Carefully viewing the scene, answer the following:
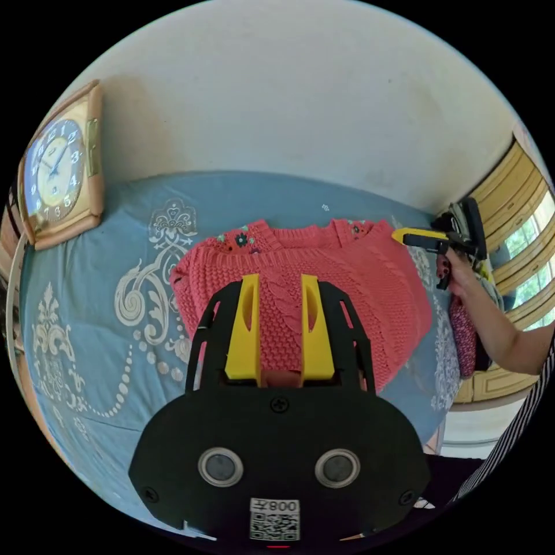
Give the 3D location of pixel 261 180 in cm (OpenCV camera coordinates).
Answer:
(-5.3, -28.1, 39.1)

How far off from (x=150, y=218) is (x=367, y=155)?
2.247 feet

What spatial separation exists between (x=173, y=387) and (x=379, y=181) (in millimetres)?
915

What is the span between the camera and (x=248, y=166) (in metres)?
0.390

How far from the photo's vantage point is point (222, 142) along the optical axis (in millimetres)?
303

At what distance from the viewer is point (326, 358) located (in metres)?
0.067

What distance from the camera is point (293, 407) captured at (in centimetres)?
4.6

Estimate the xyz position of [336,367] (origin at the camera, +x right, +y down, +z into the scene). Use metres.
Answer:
(0.025, 0.038, 0.064)

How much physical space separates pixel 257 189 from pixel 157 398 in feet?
1.581

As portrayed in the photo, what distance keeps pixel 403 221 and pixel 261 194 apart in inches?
26.04

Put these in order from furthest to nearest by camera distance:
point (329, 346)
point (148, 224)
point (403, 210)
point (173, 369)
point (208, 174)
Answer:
point (403, 210), point (208, 174), point (148, 224), point (173, 369), point (329, 346)

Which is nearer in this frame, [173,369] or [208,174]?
[173,369]

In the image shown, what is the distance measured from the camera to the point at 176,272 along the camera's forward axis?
21.8cm

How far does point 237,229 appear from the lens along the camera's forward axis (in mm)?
286

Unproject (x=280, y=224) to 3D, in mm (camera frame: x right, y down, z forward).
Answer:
(1, -128, 345)

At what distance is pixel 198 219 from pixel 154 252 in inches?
4.34

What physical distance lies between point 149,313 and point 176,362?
0.089 m

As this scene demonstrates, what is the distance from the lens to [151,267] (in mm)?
231

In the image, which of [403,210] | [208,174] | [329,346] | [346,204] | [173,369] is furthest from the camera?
[403,210]

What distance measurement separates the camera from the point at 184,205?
0.293m

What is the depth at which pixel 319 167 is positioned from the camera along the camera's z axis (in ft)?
1.470

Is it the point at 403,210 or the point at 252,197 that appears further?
the point at 403,210

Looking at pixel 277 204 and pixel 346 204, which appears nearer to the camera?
pixel 277 204
